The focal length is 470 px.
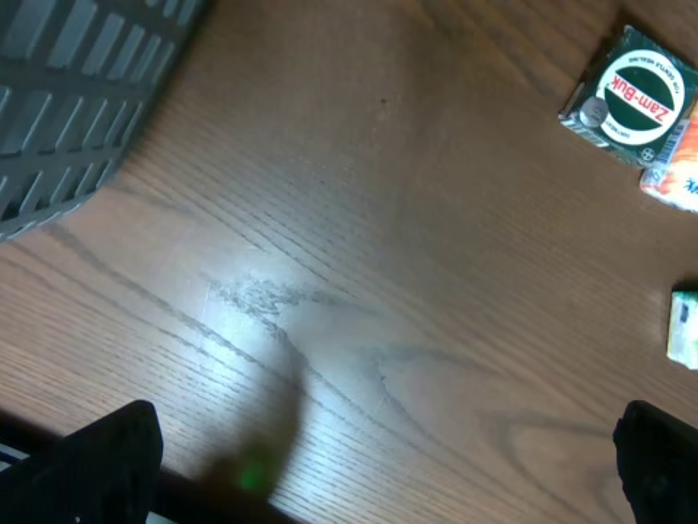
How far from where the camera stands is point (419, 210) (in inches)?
12.57

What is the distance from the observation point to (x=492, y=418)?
0.352 m

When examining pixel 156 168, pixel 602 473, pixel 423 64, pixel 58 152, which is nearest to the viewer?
pixel 58 152

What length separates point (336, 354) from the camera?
345 millimetres

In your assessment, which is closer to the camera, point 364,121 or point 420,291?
point 364,121

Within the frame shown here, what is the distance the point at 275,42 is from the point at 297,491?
32.5 centimetres

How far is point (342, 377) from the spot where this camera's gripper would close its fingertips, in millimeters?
259

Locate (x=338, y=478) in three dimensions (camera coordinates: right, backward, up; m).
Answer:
(-0.008, -0.368, -0.168)

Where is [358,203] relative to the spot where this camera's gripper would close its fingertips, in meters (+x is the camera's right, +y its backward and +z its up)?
(0.001, -0.225, 0.074)

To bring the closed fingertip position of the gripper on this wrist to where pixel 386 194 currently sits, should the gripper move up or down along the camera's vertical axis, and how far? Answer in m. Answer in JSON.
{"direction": "up", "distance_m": 0.079}

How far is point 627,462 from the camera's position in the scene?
8.5 cm

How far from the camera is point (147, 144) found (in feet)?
1.041

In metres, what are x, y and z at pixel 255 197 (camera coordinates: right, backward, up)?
(-0.062, -0.322, 0.043)

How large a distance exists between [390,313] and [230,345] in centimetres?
11.7

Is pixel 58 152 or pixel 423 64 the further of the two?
pixel 423 64

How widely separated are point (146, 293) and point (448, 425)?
0.790ft

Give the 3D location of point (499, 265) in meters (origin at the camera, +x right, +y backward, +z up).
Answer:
(0.106, -0.326, -0.002)

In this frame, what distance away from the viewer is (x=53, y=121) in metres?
0.206

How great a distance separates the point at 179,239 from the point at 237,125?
0.284ft

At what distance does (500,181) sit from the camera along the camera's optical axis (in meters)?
0.313

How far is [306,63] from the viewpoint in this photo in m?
0.302

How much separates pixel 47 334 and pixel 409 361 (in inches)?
10.22

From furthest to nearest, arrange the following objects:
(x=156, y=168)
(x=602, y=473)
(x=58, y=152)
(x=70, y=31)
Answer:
(x=602, y=473) > (x=156, y=168) > (x=58, y=152) > (x=70, y=31)

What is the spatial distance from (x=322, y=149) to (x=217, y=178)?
7.2cm

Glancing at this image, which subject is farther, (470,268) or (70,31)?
(470,268)

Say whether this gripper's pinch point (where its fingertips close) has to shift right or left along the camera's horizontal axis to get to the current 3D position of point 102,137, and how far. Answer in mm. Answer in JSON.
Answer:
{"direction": "left", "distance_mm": 138}

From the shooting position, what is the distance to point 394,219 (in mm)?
321
